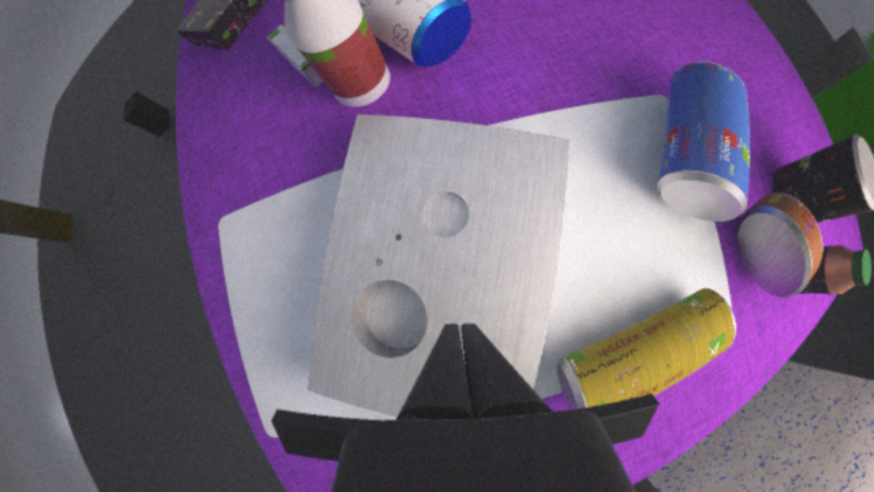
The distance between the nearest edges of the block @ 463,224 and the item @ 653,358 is 1.6 centimeters.
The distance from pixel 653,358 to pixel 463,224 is 15.0 centimeters.
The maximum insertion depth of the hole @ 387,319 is 3.0 centimeters.
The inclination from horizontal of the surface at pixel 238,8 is 89°.
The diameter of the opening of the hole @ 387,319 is 5.0 centimeters.
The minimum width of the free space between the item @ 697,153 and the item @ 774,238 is 2.2 centimeters.
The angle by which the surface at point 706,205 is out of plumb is 0°.
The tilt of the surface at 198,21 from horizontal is 0°.
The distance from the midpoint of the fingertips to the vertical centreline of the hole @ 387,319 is 4.8 centimeters.
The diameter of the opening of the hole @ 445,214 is 2.9 centimeters.
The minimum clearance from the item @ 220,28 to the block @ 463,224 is 25.4 centimeters.
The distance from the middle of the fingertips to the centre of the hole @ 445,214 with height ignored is 6.2 centimeters.
